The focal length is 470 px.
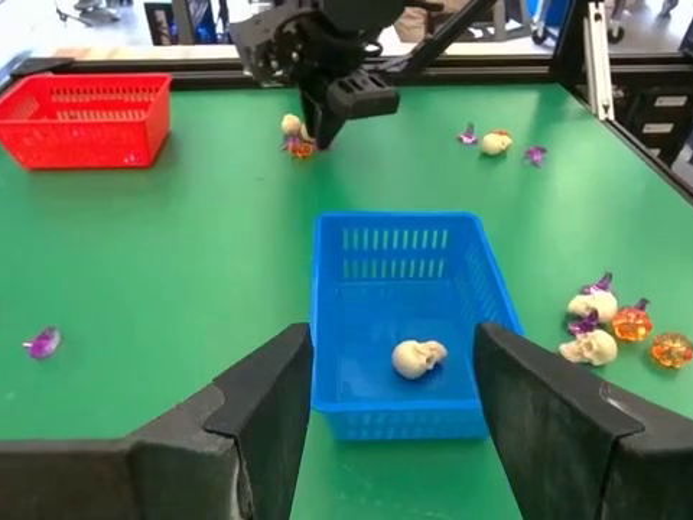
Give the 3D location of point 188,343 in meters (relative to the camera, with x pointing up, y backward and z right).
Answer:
(-0.055, -0.309, -0.105)

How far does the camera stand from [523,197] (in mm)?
451

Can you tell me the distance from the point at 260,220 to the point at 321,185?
78mm

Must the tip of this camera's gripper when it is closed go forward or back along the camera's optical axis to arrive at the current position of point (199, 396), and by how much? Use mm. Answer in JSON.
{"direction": "back", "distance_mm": 39}

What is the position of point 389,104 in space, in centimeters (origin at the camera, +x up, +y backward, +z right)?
(13.3, -40.0, 3.6)

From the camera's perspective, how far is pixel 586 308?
32.5 cm

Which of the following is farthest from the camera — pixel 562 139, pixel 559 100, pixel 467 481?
pixel 559 100

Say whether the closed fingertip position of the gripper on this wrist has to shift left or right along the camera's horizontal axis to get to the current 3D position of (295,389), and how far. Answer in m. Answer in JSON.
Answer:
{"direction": "left", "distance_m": 0.020}

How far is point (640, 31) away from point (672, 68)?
10.808 feet

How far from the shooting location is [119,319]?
324 mm

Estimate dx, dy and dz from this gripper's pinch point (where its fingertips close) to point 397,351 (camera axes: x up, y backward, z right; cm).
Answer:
(-3.6, -17.7, 2.1)

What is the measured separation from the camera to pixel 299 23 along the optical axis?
1.226 ft

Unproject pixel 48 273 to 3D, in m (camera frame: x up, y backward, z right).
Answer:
(-0.011, -0.357, -0.229)

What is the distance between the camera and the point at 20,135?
431mm

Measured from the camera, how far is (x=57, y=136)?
43.8cm

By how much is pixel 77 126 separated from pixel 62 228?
103mm

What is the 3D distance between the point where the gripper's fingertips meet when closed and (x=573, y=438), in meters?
0.049

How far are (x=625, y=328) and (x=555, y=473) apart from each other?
290 mm

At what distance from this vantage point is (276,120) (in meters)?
0.563

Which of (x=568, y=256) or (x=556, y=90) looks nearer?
(x=568, y=256)

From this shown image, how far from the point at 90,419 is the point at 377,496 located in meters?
0.167

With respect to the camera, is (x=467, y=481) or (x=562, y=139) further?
(x=562, y=139)

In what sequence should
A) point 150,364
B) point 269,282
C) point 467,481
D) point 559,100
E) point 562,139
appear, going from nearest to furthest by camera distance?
point 467,481
point 150,364
point 269,282
point 562,139
point 559,100

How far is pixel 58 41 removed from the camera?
9.299ft

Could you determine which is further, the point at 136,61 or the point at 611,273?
the point at 136,61

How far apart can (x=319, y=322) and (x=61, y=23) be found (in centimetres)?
373.0

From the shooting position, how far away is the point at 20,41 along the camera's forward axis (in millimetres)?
2810
